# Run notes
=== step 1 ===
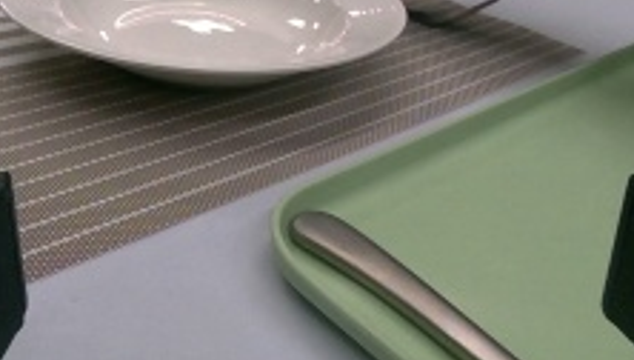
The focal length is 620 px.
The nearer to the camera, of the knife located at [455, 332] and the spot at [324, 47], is the knife located at [455, 332].
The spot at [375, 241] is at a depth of 22 centimetres.
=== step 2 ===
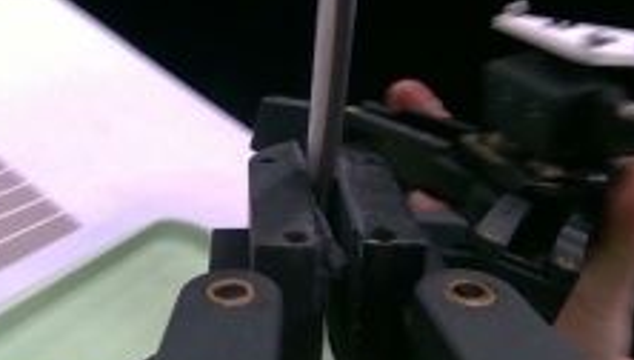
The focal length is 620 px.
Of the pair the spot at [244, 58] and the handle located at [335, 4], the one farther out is the spot at [244, 58].
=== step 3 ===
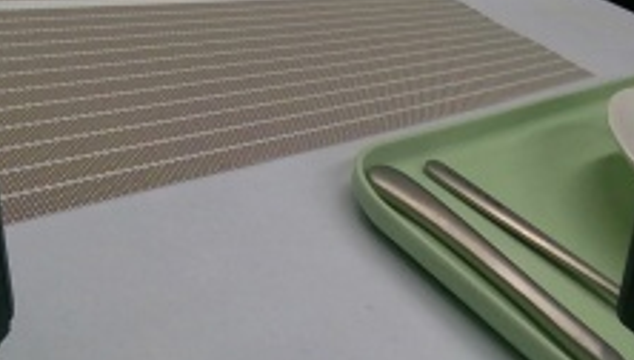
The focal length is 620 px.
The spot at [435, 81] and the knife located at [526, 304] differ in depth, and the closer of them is the knife located at [526, 304].
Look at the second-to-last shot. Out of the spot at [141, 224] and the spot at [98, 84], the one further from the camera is the spot at [98, 84].
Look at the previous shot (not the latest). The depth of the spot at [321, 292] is 8 centimetres.
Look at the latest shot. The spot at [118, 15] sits 33 centimetres from the camera.
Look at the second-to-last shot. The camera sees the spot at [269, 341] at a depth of 6 centimetres.
